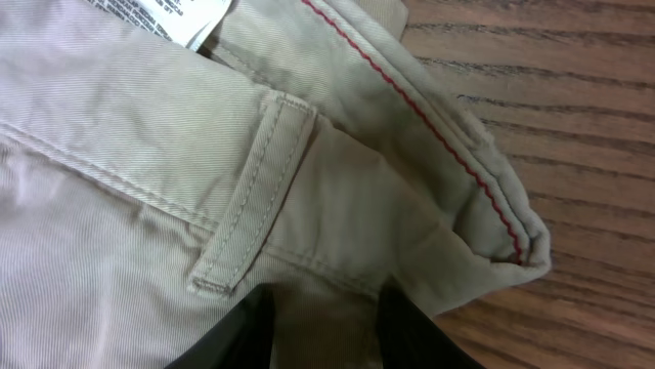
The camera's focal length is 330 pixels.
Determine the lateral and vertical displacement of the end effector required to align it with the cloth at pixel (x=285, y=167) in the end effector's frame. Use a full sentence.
Pointing the fingers straight at the cloth at pixel (x=285, y=167) calls for a shift of 1.1cm to the left and 3.5cm up.
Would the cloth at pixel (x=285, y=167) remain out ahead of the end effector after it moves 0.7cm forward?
yep
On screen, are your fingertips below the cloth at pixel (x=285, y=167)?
Yep.
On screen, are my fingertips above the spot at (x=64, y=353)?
Yep.
